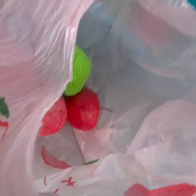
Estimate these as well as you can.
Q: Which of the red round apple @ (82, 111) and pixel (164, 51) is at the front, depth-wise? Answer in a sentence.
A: Between the red round apple @ (82, 111) and pixel (164, 51), the one more in the foreground is pixel (164, 51).
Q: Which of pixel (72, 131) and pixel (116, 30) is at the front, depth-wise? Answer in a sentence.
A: Between pixel (72, 131) and pixel (116, 30), the one more in the foreground is pixel (116, 30).
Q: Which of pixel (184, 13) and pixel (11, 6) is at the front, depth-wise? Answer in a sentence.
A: Between pixel (184, 13) and pixel (11, 6), the one more in the foreground is pixel (11, 6).
